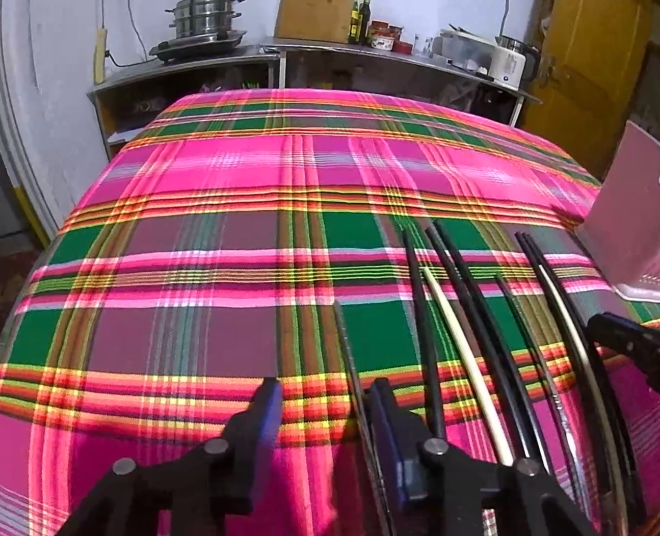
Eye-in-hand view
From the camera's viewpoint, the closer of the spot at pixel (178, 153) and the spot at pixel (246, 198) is the spot at pixel (246, 198).
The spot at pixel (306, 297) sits 15.7 cm from the camera.
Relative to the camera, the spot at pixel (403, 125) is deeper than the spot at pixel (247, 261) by 18.6 cm.
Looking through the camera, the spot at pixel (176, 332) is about 13.4 cm away.
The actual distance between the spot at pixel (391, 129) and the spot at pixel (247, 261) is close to 26.1 cm.
